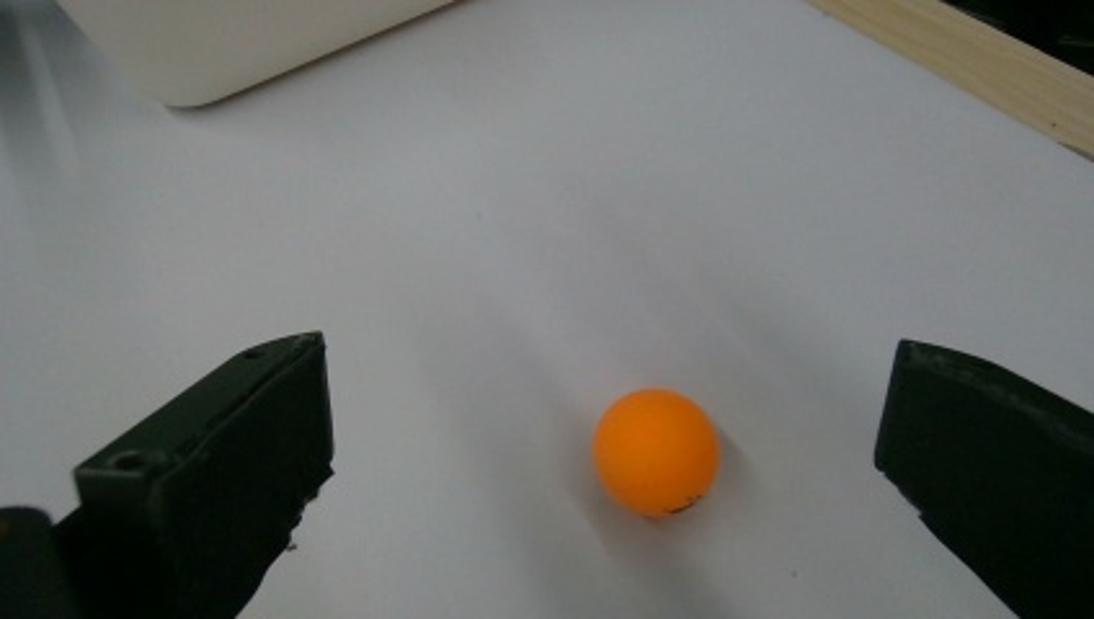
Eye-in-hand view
Input: Tell me the distance from the viewpoint to the orange ball.
Output: 0.171 metres
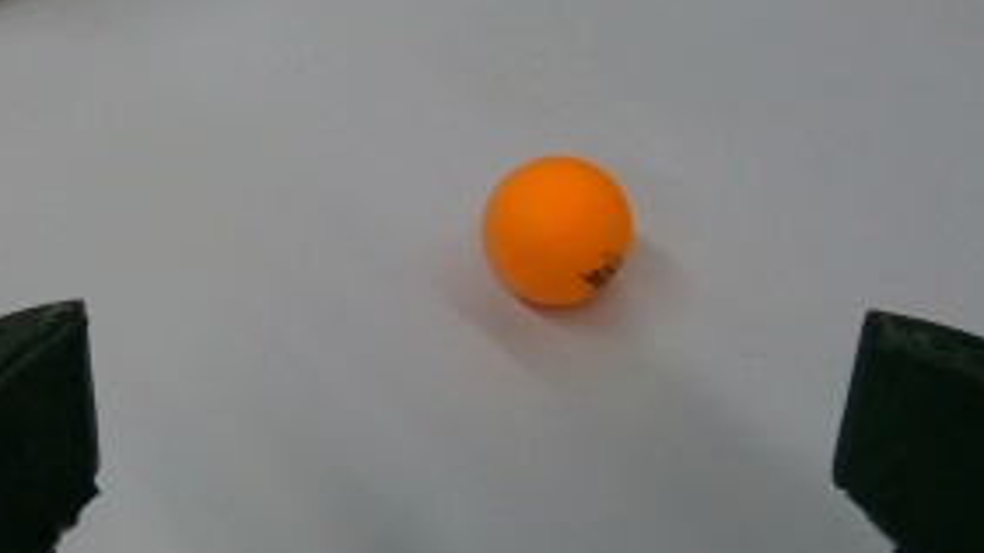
Input: Tell me the distance from the viewpoint to the orange ball.
Output: 0.195 metres
